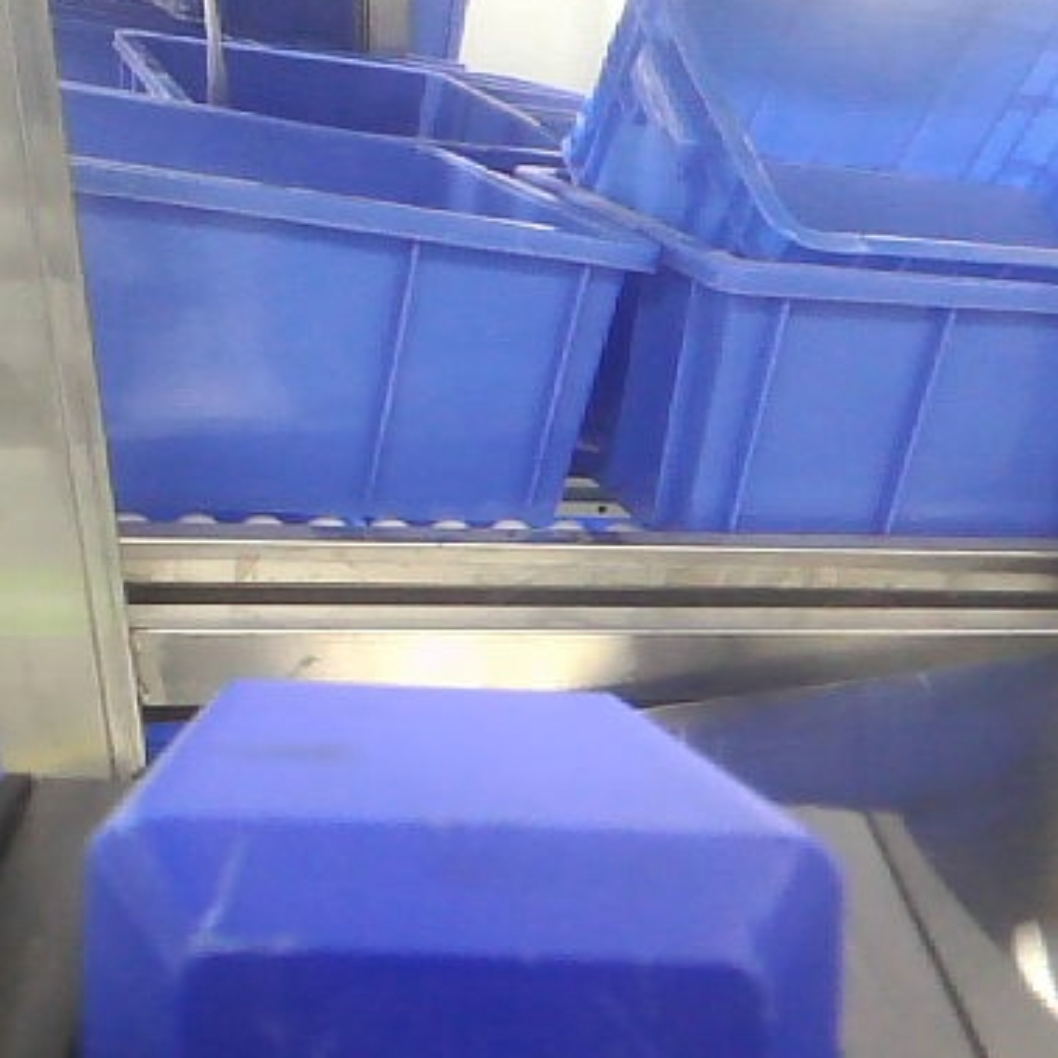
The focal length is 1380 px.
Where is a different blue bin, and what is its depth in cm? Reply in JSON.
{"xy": [463, 975], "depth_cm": 7.1}
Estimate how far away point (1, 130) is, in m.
0.51
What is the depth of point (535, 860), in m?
0.08
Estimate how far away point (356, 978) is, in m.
0.07
